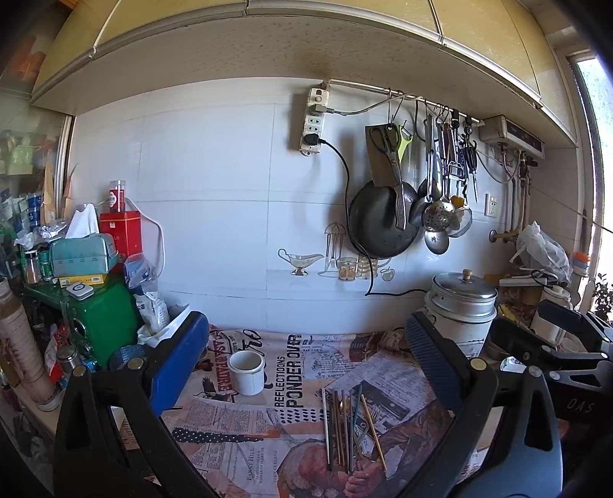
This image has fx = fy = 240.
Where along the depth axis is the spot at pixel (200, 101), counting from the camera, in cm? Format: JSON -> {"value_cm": 56}
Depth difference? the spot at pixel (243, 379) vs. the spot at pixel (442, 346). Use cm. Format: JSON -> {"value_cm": 40}
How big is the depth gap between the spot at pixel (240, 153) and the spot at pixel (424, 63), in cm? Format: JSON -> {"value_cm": 23}
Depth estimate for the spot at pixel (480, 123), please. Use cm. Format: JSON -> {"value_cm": 56}
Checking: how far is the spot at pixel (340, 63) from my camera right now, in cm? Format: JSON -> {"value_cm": 47}
